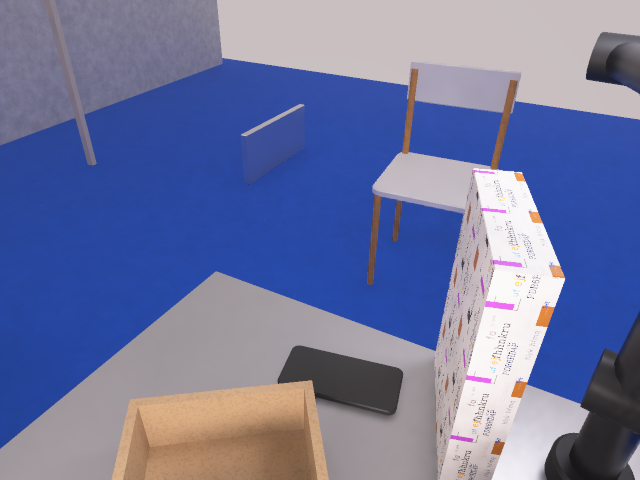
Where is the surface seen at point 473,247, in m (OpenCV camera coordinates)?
(0.149, 0.007, 0.466)

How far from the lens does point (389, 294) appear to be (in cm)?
201.7

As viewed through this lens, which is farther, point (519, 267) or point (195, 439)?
point (195, 439)

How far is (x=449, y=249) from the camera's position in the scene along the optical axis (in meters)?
2.31

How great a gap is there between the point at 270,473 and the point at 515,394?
0.28 m

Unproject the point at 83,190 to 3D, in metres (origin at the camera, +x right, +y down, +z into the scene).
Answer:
(-1.365, -0.286, 2.770)

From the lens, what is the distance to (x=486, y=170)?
0.52 metres

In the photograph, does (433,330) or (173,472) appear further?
(433,330)

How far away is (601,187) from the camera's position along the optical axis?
2.91 meters

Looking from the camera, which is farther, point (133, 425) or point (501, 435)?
point (133, 425)

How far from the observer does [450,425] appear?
0.48 metres

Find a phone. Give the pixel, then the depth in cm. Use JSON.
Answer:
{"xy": [345, 379], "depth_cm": 63.5}

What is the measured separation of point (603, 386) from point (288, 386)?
12.31 inches

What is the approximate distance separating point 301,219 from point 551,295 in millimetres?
2185

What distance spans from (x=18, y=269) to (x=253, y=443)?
2009mm

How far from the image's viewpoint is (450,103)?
1.94 meters

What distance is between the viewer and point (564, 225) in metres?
2.52

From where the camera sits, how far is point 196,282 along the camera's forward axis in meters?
2.06
